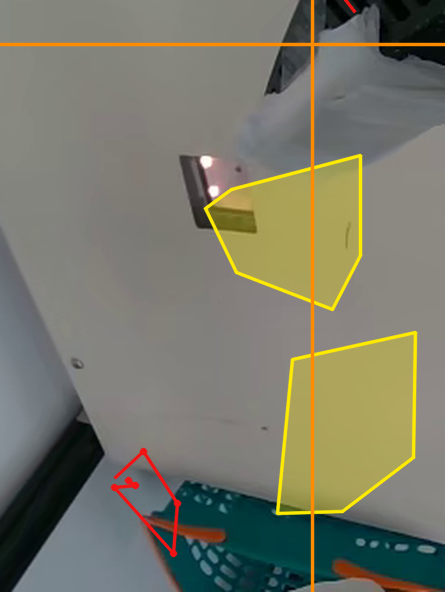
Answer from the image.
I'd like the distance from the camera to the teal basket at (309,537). The camera is 0.711 m from the teal basket at (309,537).
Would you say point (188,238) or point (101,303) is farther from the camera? The farther one is point (101,303).
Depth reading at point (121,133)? I'd estimate 0.505 m.
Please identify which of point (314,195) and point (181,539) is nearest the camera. Point (314,195) is nearer the lens.
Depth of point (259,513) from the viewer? It's about 0.747 m away.
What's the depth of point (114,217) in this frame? The camera is 0.560 m from point (114,217).
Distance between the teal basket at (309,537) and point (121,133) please Roughly 0.450 m.
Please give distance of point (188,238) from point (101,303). It comes to 0.132 m.
